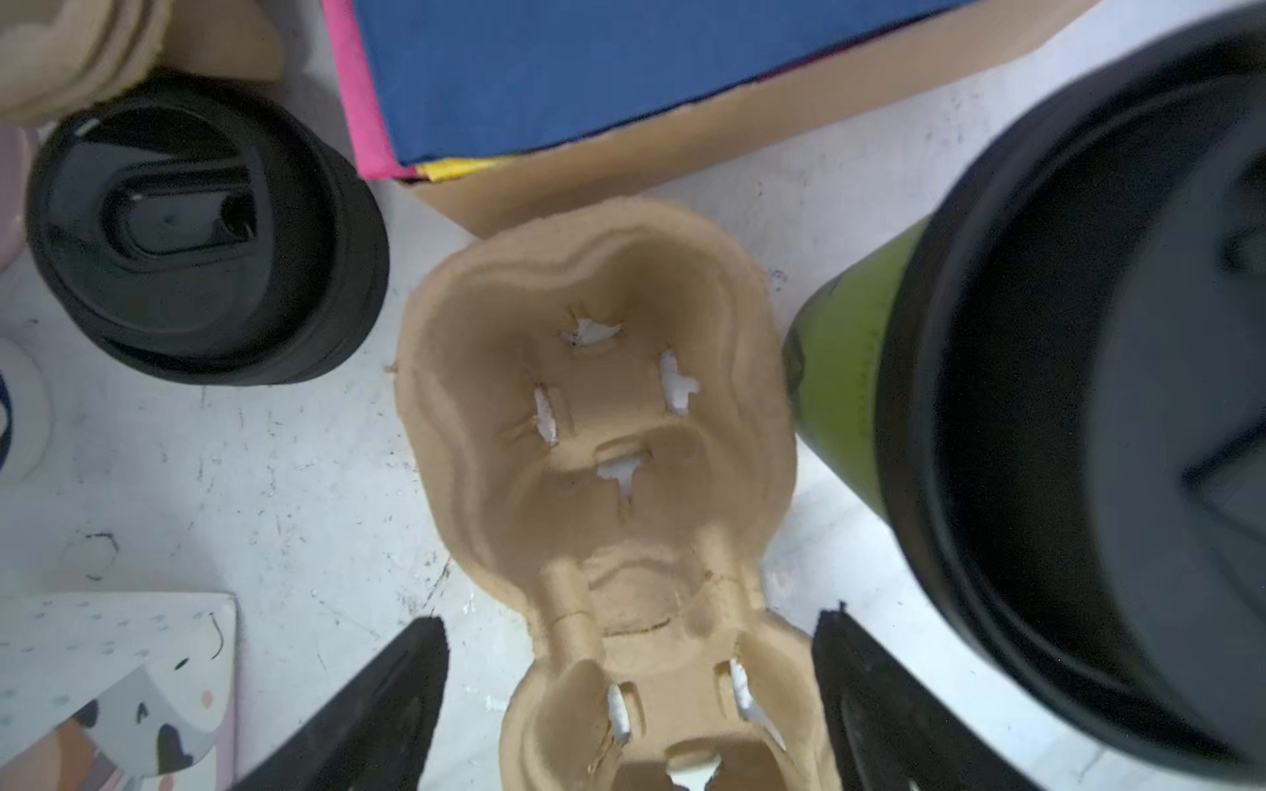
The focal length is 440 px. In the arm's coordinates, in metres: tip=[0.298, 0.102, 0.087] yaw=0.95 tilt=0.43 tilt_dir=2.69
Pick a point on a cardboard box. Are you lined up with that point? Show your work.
Cardboard box: pixel (930, 53)
Spot straight below the gripper: (636, 568)
Error right in the picture ≈ 0.082 m
Error up in the picture ≈ 0.138 m
Picture right, in the arm's axes = (cos(yaw), sin(yaw)) = (cos(0.95), sin(0.95)) = (0.582, 0.813)
Picture up, in the arm's axes = (-sin(yaw), cos(yaw)) = (-0.813, 0.582)
Move = error right · picture right + error up · picture up = 0.082 · (0.582, 0.813) + 0.138 · (-0.813, 0.582) = (-0.064, 0.147) m
Goal = tip + move = (0.298, 0.102) + (-0.064, 0.147) = (0.234, 0.249) m
Distance to move = √((-0.064)² + 0.147²) = 0.160 m
Lined up (within 0.02 m)? 0.160 ≥ 0.02, so no
